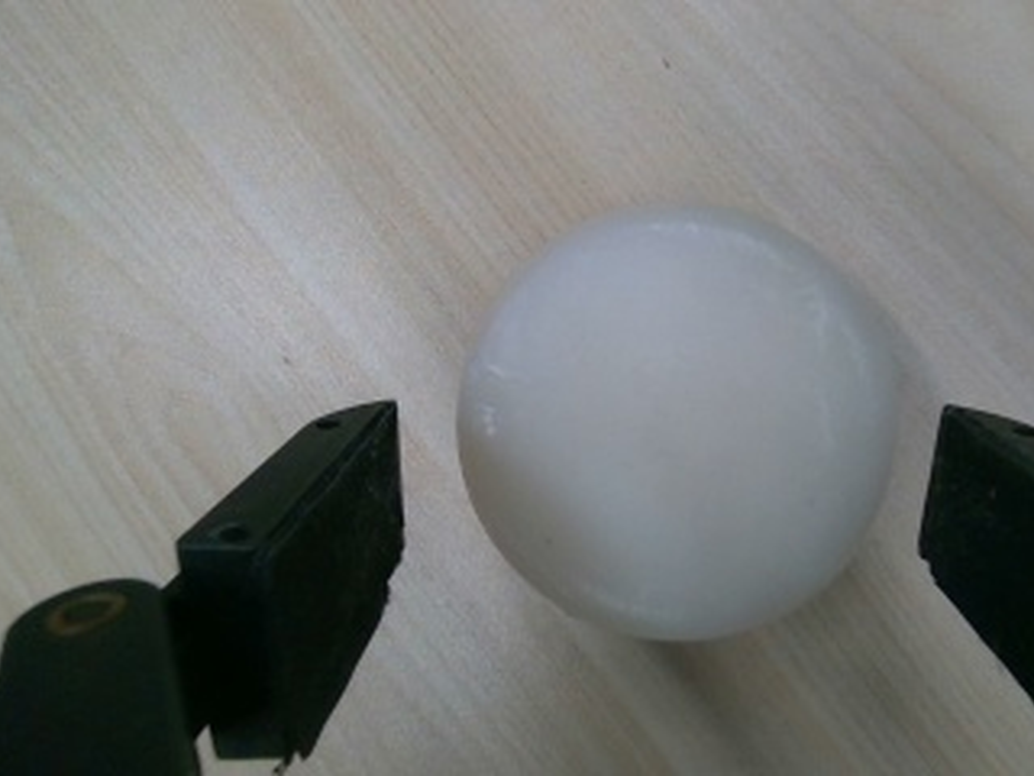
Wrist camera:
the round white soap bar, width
approximately 59 millimetres
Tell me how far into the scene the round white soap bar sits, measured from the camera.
approximately 96 millimetres
